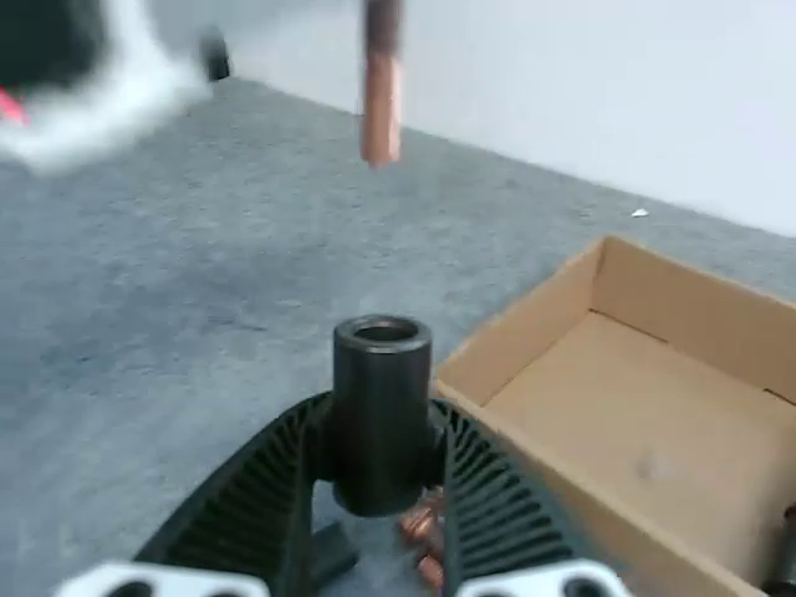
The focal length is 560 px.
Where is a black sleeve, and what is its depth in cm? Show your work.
Pixel: (381, 392)
Opposite edges: (380, 315), (380, 515)
Size in the image = 515 - 315 = 200 px
Real size ≈ 4.2 cm
Distance = focal length * real size / size in the image = 560 * 4.2 / 200 = 11.8 cm
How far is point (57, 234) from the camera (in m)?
0.42
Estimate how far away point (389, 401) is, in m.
0.11
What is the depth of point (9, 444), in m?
0.27
